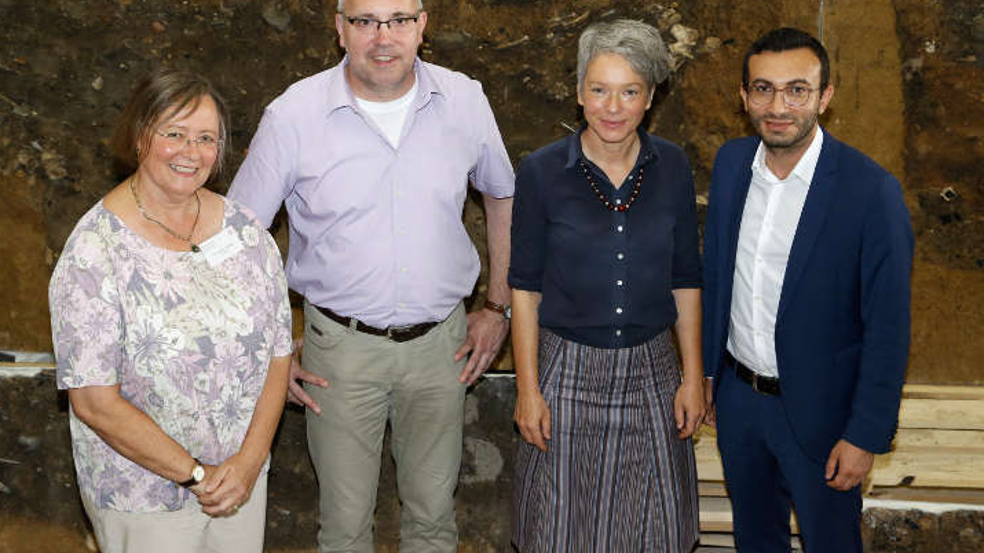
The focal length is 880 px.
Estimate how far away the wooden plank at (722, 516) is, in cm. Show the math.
Endpoints: (698, 514), (793, 515)
True size: about 26.1 cm
Apparent size = sqrt((793 - 698)^2 + (515 - 514)^2) = 95 px
Distance from the camera = focal length * true size / apparent size = 880 * 26.1 / 95 = 241.8 cm
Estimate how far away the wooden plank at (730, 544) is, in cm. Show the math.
Endpoints: (698, 540), (800, 540)
True size: about 28.2 cm
Apparent size = 800 - 698 = 102 px
Distance from the camera = focal length * true size / apparent size = 880 * 28.2 / 102 = 243.3 cm
